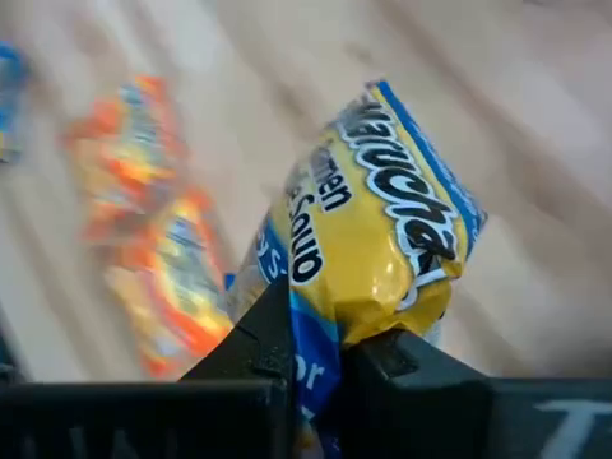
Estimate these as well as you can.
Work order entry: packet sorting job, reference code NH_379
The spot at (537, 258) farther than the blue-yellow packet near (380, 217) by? ~21.3 cm
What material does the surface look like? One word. Wood
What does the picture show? A dark gripper holds a yellow and blue Maruchan ramen packet above a light wooden surface, with blurry orange packets lying to the left.
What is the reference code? The reference code is NH_379.
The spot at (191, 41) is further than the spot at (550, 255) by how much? ~8.3 cm
